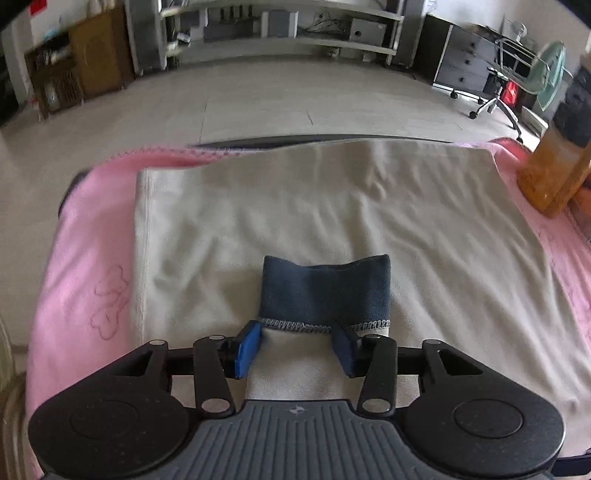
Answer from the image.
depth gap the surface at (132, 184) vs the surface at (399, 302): 4.4 cm
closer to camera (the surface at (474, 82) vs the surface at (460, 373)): the surface at (460, 373)
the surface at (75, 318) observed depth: 14.6 cm
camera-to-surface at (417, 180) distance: 24.1 cm
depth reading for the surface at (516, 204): 25.1 cm
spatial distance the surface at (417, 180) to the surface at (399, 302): 13.5 cm
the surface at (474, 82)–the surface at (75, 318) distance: 259.8 cm
